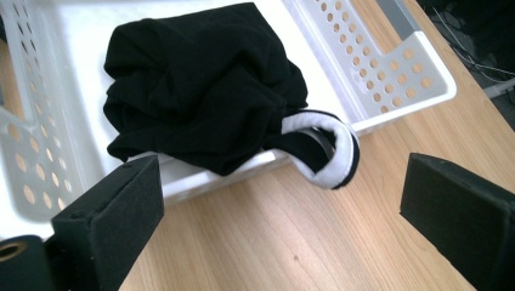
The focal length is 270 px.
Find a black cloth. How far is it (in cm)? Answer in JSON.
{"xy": [208, 86], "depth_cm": 15.4}
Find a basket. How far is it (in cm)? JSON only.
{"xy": [371, 86], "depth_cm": 27.1}
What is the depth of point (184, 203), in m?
0.19
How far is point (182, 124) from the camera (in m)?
0.15
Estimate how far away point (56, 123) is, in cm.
17.9
